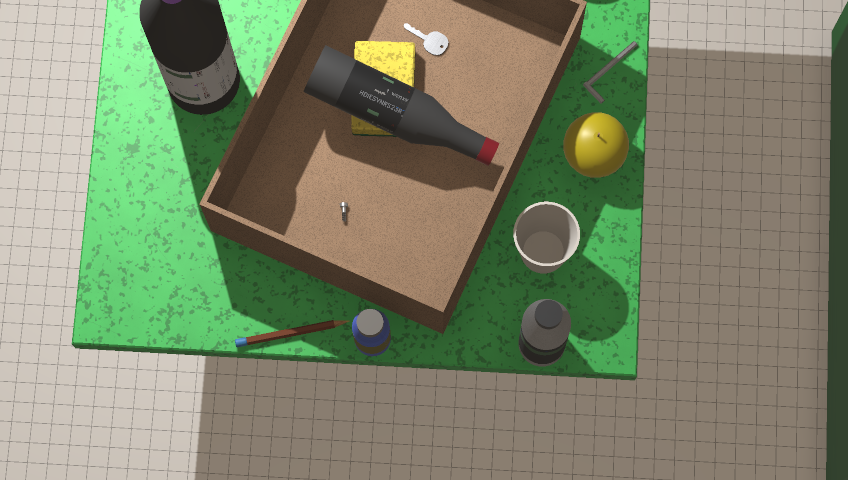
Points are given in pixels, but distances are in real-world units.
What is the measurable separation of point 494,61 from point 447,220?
205mm

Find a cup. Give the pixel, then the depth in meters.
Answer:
(546,236), 2.437 meters

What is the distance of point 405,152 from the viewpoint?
8.086 feet

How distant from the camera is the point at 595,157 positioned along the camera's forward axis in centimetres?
239.7

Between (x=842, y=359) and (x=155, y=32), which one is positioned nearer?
(x=155, y=32)

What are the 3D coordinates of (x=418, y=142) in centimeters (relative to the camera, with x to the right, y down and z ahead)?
(-0.6, -11.3, 240.7)

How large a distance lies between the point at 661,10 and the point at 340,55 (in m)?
1.088

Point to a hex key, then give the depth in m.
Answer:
(605,70), 2.484 m

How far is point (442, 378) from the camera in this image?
3.212 meters

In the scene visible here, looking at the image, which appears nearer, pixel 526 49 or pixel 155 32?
pixel 155 32

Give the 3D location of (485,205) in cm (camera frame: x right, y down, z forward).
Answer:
(7.2, -4.1, 244.8)

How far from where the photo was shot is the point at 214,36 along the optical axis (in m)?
2.276

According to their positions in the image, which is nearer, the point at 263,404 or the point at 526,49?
the point at 526,49

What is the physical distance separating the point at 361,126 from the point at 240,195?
0.165 metres

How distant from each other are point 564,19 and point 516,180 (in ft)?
0.649

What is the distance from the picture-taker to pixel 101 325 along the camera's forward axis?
2.419 m

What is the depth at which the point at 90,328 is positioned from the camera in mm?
2418

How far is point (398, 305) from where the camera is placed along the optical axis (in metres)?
2.370

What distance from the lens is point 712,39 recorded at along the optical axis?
334.4 cm
